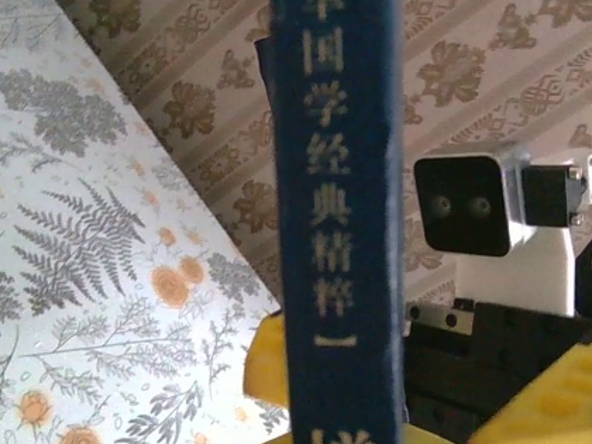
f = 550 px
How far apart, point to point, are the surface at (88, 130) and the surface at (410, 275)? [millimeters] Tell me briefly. 374 millimetres or so.
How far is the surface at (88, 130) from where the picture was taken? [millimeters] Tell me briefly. Close to 535 millimetres.
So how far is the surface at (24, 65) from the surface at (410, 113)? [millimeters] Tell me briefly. 372 millimetres or so.
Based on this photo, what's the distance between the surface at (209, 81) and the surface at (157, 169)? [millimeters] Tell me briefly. About 135 millimetres apart.
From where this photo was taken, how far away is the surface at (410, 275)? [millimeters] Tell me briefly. Estimated at 636 millimetres.
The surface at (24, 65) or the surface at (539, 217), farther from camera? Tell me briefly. It's the surface at (24, 65).
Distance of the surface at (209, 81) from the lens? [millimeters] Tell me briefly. Around 653 millimetres.
